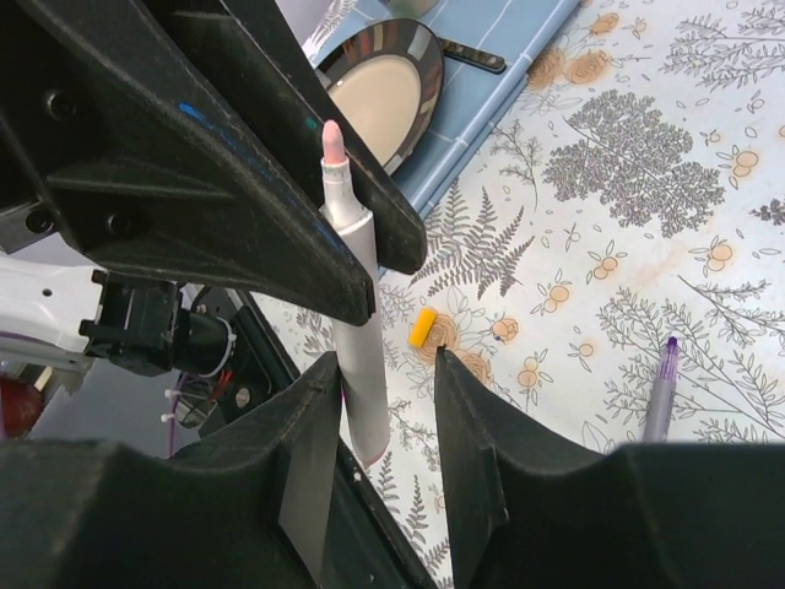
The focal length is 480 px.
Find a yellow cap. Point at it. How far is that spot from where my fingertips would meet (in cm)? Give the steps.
Where the fingertips would meet: at (388, 362), depth ≈ 14.9 cm
Yellow cap: at (423, 324), depth ≈ 37.2 cm
Ahead = object depth - fingertip depth = 37.2 - 14.9 = 22.3 cm
Right of the fingertips ≈ 2.5 cm
Down from the fingertips ≈ 0.0 cm
Total distance = √(ahead² + right² + down²) = √(22.3² + 2.5² + 0.0²) = 22.4 cm
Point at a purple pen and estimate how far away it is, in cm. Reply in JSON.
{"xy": [660, 404], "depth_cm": 26.0}
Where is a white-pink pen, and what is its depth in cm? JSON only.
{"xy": [358, 344], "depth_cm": 12.3}
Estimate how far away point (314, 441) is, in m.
0.096
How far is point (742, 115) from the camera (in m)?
0.291
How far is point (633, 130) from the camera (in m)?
0.329
